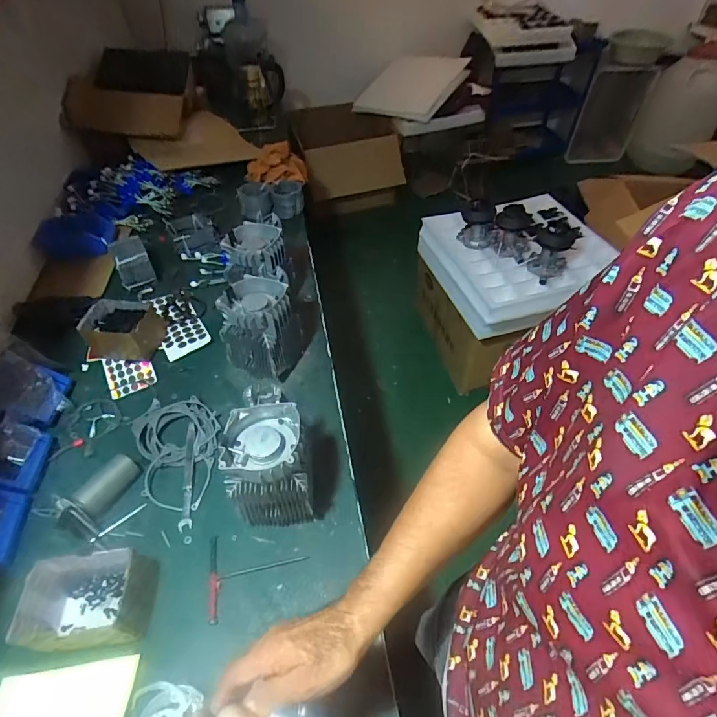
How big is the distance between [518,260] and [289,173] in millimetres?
845

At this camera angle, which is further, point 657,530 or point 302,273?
point 302,273

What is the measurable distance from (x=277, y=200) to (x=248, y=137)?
1.854 ft

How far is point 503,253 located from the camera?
1.419m

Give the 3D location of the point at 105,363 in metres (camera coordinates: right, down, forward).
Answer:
(-0.581, 0.011, 0.974)

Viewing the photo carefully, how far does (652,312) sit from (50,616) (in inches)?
33.39

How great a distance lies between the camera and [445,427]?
1721 millimetres

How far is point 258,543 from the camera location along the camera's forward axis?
2.370 ft

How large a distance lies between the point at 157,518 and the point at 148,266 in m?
0.653

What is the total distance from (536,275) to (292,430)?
101.0 centimetres

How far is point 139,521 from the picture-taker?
733mm

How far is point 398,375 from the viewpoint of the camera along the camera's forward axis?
6.479ft

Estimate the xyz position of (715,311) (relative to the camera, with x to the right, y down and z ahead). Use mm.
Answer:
(150, -20, 179)

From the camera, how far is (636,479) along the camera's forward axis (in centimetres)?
18.5

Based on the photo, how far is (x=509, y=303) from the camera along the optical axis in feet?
4.242

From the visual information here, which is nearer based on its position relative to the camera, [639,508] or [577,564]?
[639,508]

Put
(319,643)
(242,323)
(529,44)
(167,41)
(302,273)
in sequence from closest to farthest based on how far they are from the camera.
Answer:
(319,643), (242,323), (302,273), (529,44), (167,41)

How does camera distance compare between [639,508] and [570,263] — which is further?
[570,263]

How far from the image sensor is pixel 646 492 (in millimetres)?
179

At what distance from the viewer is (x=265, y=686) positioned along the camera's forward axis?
38.7 centimetres

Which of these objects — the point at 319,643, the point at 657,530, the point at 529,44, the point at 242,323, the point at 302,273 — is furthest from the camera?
the point at 529,44

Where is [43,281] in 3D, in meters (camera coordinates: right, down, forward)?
(-0.859, -0.211, 1.159)

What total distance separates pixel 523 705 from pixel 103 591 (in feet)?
2.213
